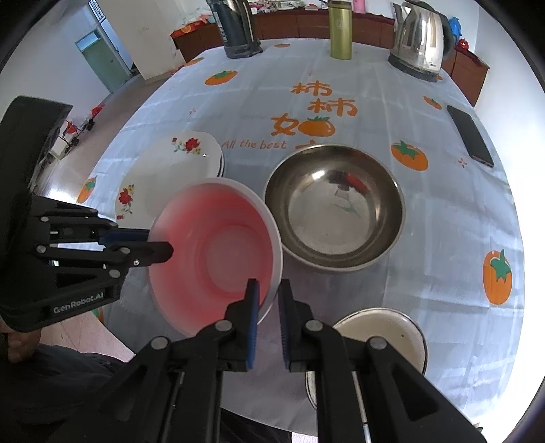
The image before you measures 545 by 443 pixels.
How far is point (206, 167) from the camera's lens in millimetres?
259

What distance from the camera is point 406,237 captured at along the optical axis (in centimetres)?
19.9

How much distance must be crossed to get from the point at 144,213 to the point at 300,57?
0.54 m

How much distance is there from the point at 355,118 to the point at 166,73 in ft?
13.14

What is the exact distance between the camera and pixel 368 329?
0.517 feet

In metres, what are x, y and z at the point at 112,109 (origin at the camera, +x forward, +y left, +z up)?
(2.840, 3.172, 2.548)

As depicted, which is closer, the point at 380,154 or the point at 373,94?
the point at 380,154

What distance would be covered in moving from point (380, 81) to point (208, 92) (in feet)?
1.32

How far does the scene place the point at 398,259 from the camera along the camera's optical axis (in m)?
0.19

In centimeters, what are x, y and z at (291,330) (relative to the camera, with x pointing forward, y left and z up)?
(7.9, -1.0, -4.0)

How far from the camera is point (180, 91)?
1.476 feet

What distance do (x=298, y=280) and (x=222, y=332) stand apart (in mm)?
141

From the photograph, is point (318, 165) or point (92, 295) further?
point (318, 165)

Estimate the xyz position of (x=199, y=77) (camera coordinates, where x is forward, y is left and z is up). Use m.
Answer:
(0.468, 0.199, 0.463)

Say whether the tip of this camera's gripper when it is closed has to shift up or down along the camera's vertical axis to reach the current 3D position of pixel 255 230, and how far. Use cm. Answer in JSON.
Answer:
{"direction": "up", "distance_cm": 3.9}

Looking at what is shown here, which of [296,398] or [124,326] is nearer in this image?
[296,398]

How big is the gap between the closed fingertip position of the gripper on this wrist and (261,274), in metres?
0.04

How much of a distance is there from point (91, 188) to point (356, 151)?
1.822 feet

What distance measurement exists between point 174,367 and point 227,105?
0.43 meters

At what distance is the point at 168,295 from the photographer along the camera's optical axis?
0.500 ft

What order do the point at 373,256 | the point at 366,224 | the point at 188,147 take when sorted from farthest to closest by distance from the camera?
the point at 188,147, the point at 366,224, the point at 373,256

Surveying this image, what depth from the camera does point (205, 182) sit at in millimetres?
146

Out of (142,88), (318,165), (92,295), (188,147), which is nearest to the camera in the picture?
(92,295)

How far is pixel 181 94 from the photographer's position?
17.15 inches

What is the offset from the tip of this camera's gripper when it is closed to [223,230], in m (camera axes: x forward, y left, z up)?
(0.057, 0.040, 0.039)

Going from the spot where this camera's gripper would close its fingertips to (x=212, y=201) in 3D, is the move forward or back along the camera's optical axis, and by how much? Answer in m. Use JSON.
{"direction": "forward", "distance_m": 0.033}

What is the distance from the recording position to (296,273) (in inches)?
8.30
